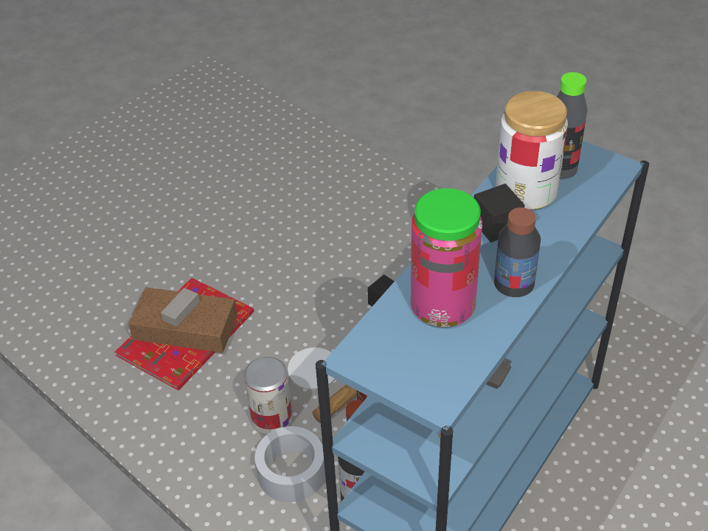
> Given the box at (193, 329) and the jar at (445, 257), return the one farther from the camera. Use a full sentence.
Looking at the box at (193, 329) and the jar at (445, 257), the one further back is the box.
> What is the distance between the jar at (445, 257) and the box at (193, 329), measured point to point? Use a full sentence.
In the real scene, the jar at (445, 257) and the box at (193, 329) are separated by 0.75 m, point to point.
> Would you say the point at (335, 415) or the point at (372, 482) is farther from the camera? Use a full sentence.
Comparing the point at (335, 415) with the point at (372, 482), the object at greater depth is the point at (335, 415).
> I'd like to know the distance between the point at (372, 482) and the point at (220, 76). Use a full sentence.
Taking depth into account, the point at (372, 482) and the point at (220, 76) are 1.22 m apart.
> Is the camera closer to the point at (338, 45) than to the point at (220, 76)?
no
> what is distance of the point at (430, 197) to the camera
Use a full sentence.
Relative to the camera, the point at (430, 197) sits at a depth of 1.09 m.
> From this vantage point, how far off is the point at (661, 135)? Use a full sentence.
In this image, the depth of the point at (661, 135) is roughly 3.33 m.
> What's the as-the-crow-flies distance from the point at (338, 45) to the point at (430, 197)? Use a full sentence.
Taking depth into account, the point at (338, 45) and the point at (430, 197) are 2.75 m apart.
